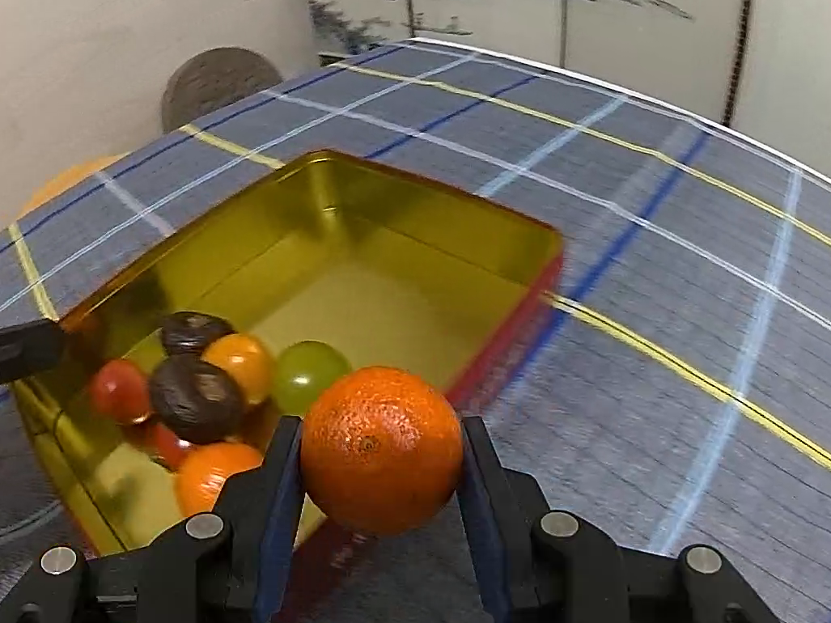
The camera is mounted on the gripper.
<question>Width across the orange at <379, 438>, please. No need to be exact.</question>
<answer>3 cm</answer>
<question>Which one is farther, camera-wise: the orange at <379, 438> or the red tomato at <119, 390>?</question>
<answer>The red tomato</answer>
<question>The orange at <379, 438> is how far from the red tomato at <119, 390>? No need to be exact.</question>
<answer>17 cm</answer>
